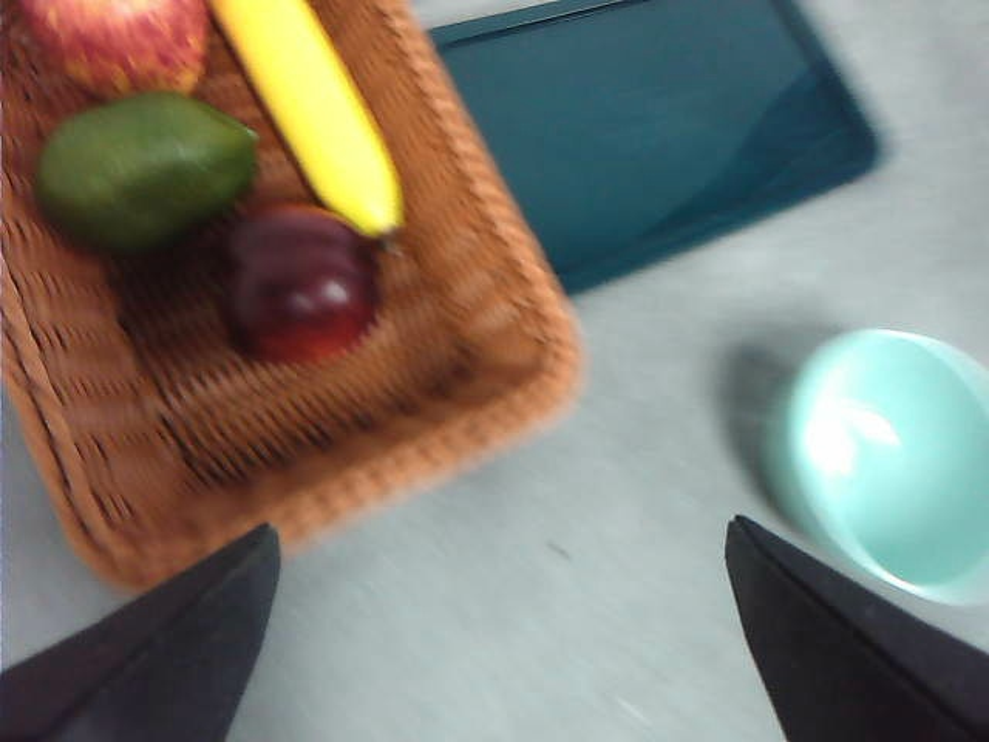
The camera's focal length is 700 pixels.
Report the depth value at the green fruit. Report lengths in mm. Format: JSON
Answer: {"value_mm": 272}
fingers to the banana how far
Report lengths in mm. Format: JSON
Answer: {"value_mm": 246}
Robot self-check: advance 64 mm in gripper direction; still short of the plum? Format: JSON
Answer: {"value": true}
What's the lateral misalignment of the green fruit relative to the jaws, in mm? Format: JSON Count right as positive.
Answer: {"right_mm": -141}
